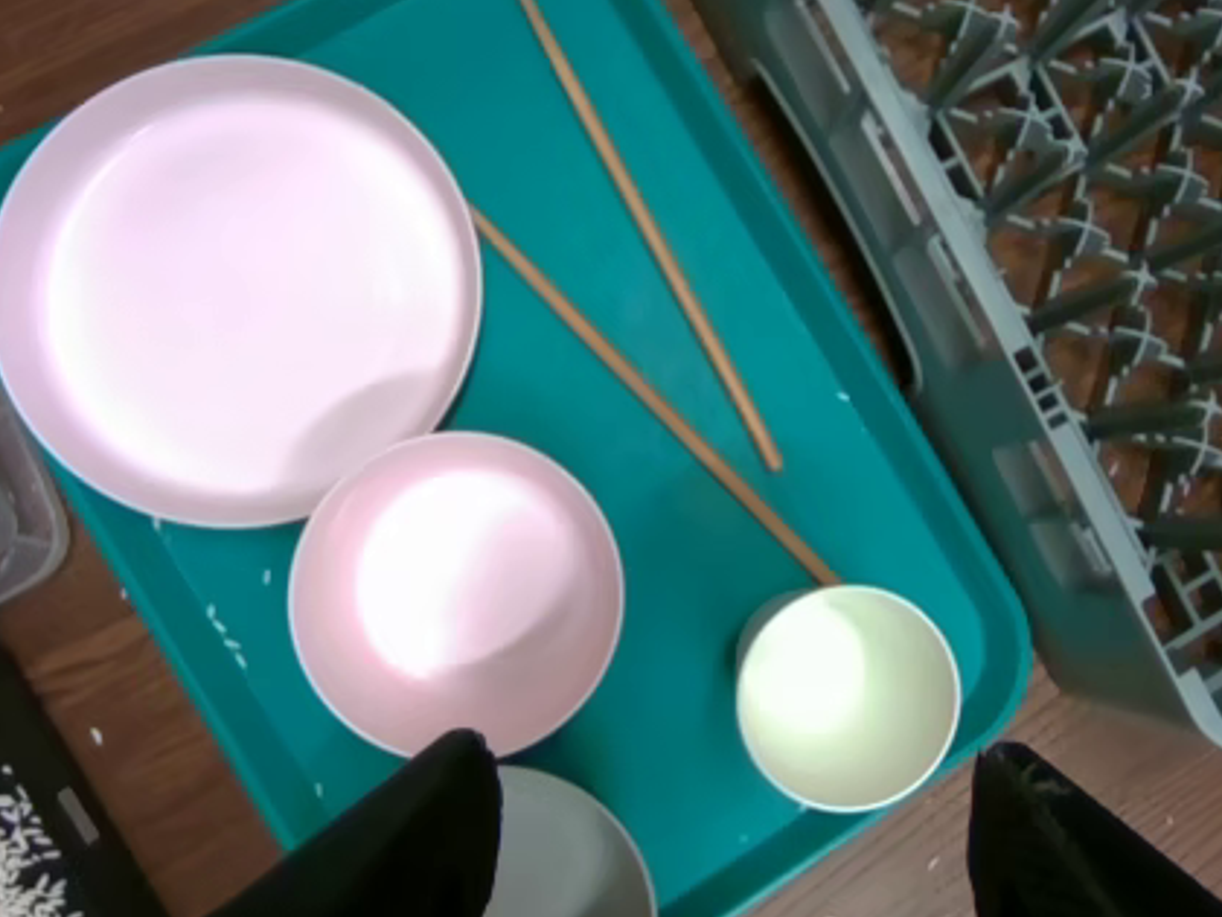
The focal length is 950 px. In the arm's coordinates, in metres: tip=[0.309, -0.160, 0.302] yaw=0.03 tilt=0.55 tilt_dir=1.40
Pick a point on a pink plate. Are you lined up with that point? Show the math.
Pink plate: pixel (234, 269)
Going straight down, the gripper lands at: (645, 580)
Offset right in the image ≈ -0.169 m
Offset up in the image ≈ 0.125 m
Image right, in the arm's axes = (cos(yaw), sin(yaw)) = (cos(0.03), sin(0.03)) = (1.000, 0.030)
Image up, in the arm's axes = (-sin(yaw), cos(yaw)) = (-0.030, 1.000)
Move = offset right * image right + offset up * image up = -0.169 * (1.000, 0.030) + 0.125 * (-0.030, 1.000) = (-0.173, 0.120) m
Target = tip + move = (0.309, -0.160) + (-0.173, 0.120) = (0.136, -0.040) m
Length of the move = sqrt((-0.173)^2 + 0.120^2) = 0.211 m
Lined up (within 0.02 m)? 0.211 >= 0.02, so no
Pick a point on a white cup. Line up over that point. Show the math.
White cup: pixel (848, 685)
Going straight down, the gripper lands at: (645, 580)
Offset right in the image ≈ 0.075 m
Offset up in the image ≈ -0.034 m
Image right, in the arm's axes = (cos(yaw), sin(yaw)) = (cos(0.03), sin(0.03)) = (1.000, 0.030)
Image up, in the arm's axes = (-sin(yaw), cos(yaw)) = (-0.030, 1.000)
Move = offset right * image right + offset up * image up = 0.075 * (1.000, 0.030) + (-0.034) * (-0.030, 1.000) = (0.076, -0.032) m
Target = tip + move = (0.309, -0.160) + (0.076, -0.032) = (0.385, -0.192) m
Length of the move = sqrt(0.076^2 + (-0.032)^2) = 0.082 m
Lined up to begin with (within 0.02 m)? 0.082 >= 0.02, so no
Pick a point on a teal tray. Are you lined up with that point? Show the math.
Teal tray: pixel (417, 24)
Going straight down, the gripper lands at: (645, 580)
Offset right in the image ≈ -0.102 m
Offset up in the image ≈ 0.235 m
Image right, in the arm's axes = (cos(yaw), sin(yaw)) = (cos(0.03), sin(0.03)) = (1.000, 0.030)
Image up, in the arm's axes = (-sin(yaw), cos(yaw)) = (-0.030, 1.000)
Move = offset right * image right + offset up * image up = -0.102 * (1.000, 0.030) + 0.235 * (-0.030, 1.000) = (-0.109, 0.232) m
Target = tip + move = (0.309, -0.160) + (-0.109, 0.232) = (0.200, 0.072) m
Length of the move = sqrt((-0.109)^2 + 0.232^2) = 0.256 m
Lined up (within 0.02 m)? 0.256 >= 0.02, so no
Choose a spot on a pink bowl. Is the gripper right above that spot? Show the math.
Pink bowl: pixel (455, 574)
Going straight down, the gripper lands at: (645, 580)
Offset right in the image ≈ -0.077 m
Offset up in the image ≈ 0.002 m
Image right, in the arm's axes = (cos(yaw), sin(yaw)) = (cos(0.03), sin(0.03)) = (1.000, 0.030)
Image up, in the arm's axes = (-sin(yaw), cos(yaw)) = (-0.030, 1.000)
Move = offset right * image right + offset up * image up = -0.077 * (1.000, 0.030) + 0.002 * (-0.030, 1.000) = (-0.077, 0.000) m
Target = tip + move = (0.309, -0.160) + (-0.077, 0.000) = (0.232, -0.160) m
Length of the move = sqrt((-0.077)^2 + 0.000^2) = 0.077 m
Lined up (within 0.02 m)? 0.077 >= 0.02, so no
